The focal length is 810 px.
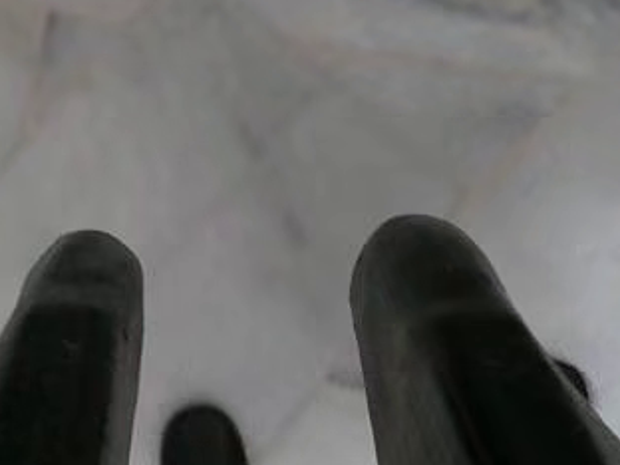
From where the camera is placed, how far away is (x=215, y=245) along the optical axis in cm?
65.3

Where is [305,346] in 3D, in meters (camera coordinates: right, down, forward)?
(-0.005, 0.093, 0.660)

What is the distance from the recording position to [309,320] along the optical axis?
66.2 cm

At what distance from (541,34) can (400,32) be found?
0.391 ft

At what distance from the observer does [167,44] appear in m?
0.652

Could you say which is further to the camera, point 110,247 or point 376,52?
point 376,52

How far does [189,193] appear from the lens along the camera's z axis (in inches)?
25.63

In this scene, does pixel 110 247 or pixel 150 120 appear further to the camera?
pixel 150 120

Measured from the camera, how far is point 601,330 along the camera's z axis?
704 millimetres

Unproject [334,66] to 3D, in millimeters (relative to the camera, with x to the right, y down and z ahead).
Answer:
(20, -137, 673)

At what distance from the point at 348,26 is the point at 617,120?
23.7cm

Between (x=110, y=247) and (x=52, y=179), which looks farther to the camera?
(x=52, y=179)

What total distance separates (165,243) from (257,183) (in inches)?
3.51

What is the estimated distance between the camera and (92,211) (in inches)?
25.15

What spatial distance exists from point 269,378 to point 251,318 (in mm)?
50

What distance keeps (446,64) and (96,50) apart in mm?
290

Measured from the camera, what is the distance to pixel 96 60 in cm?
64.3

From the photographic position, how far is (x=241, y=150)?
65.9 cm

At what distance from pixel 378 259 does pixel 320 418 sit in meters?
0.576

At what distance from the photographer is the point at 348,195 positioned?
671 millimetres

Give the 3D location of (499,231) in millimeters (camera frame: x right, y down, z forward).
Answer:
(154, 0, 691)
